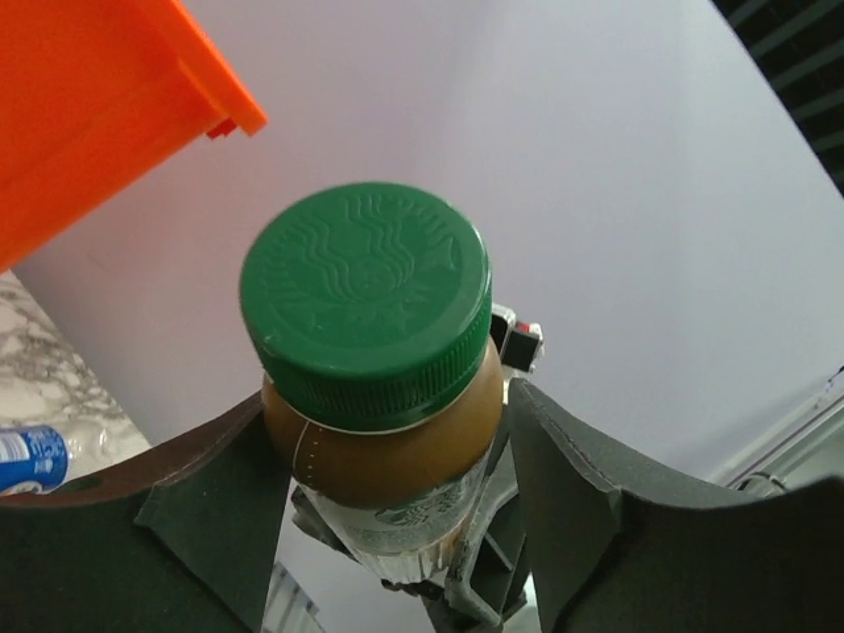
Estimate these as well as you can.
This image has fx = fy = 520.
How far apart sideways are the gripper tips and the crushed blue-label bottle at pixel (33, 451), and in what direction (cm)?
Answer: left: 32.2 cm
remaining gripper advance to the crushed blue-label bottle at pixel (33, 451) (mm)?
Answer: ~111 mm
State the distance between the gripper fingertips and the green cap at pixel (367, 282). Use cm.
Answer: ~7.5 cm
